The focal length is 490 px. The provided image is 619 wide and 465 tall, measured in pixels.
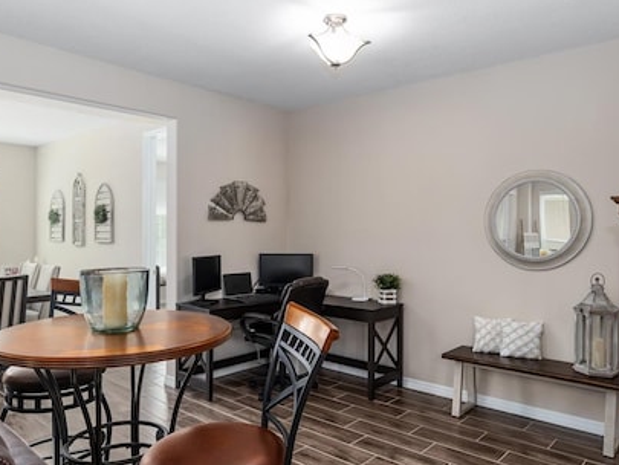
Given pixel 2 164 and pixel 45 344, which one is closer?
pixel 45 344

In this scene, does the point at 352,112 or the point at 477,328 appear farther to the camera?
the point at 352,112

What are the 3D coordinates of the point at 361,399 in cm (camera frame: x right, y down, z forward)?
(41, 135, 395)

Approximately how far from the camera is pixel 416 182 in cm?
423

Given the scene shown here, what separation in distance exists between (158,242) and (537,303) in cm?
380

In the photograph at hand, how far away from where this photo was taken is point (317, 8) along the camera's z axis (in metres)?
2.77

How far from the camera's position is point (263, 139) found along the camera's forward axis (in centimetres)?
501

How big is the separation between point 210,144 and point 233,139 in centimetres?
29

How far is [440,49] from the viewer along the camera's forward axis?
11.3 ft

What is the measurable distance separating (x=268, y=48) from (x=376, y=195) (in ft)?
5.55

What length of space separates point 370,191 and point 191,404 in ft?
7.81

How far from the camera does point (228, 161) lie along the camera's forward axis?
4653mm

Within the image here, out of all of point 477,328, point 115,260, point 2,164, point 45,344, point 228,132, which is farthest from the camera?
point 2,164

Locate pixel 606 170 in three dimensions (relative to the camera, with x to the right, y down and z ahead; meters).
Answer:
(1.97, -0.41, 3.33)

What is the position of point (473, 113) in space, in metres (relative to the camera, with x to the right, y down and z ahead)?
(1.29, -0.94, 3.92)

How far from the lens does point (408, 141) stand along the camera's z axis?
169 inches

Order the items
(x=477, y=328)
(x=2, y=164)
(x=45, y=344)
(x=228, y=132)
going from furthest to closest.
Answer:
(x=2, y=164) > (x=228, y=132) > (x=477, y=328) > (x=45, y=344)

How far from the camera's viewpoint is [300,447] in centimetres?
307

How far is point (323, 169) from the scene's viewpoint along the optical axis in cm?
490

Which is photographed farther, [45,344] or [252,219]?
[252,219]

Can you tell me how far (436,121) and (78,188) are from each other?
4658 mm

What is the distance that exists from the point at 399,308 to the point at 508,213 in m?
1.19

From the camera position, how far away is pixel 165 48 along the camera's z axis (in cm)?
338
